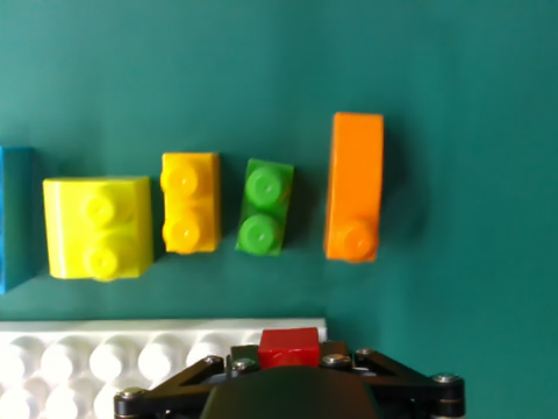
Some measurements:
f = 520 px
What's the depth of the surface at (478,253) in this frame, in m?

Around 0.378 meters.

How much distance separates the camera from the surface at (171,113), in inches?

Around 14.5 inches.

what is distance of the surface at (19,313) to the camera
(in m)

Around 0.389 meters.

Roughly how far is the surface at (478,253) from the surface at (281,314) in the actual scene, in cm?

Around 15.0 centimeters.

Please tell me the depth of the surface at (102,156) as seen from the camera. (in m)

Around 0.372 meters.

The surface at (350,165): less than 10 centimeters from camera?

No.

